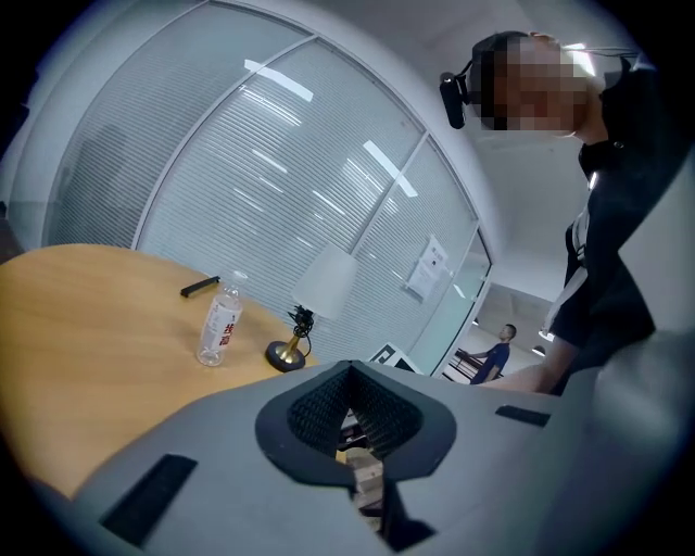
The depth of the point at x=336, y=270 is 16 inches.
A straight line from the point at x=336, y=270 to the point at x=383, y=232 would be 29 inches long.
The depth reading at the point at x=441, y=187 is 45 inches.
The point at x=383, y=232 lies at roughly 40 inches from the camera.
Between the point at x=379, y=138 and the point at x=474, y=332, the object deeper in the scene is the point at x=474, y=332.
